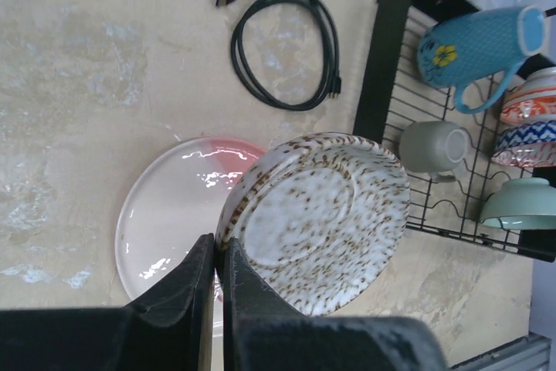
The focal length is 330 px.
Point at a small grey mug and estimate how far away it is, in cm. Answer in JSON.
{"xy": [435, 141], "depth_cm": 38.9}
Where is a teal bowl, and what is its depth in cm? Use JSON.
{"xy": [523, 208], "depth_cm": 45.2}
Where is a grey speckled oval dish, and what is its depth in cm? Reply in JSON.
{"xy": [314, 214], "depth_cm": 16.8}
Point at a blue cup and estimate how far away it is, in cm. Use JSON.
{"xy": [483, 42], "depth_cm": 36.5}
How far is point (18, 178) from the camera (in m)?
0.280
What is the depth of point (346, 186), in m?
0.166
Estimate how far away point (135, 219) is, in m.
0.313
